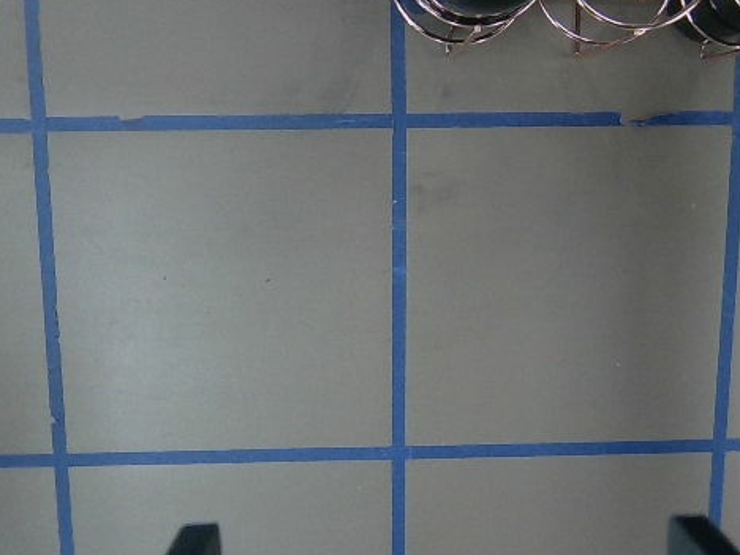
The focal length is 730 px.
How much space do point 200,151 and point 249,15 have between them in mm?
97

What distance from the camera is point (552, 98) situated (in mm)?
497

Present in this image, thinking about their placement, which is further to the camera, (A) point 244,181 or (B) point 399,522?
(B) point 399,522

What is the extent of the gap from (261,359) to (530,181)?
229 millimetres

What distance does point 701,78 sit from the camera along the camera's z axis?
0.495 m

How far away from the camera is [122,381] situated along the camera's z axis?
0.531 m

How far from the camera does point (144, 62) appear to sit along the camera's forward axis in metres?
0.493

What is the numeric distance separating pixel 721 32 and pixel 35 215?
0.461m

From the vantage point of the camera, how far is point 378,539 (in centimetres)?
55.2

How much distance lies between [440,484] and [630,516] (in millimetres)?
147

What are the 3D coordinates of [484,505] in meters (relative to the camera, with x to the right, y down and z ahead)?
(0.086, 0.170, 0.548)

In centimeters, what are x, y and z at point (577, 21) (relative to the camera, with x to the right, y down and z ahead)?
(14.0, -17.3, 48.5)

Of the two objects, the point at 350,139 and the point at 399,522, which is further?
the point at 399,522

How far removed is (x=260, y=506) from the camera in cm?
54.7

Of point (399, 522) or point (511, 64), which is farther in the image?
point (399, 522)

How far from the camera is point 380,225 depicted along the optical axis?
0.512 m

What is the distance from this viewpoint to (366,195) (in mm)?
508

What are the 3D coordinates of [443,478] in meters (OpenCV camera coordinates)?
(0.055, 0.149, 0.544)

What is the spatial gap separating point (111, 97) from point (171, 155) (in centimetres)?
5.5

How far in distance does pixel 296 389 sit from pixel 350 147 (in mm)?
178

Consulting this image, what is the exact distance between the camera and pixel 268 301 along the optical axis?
521 millimetres
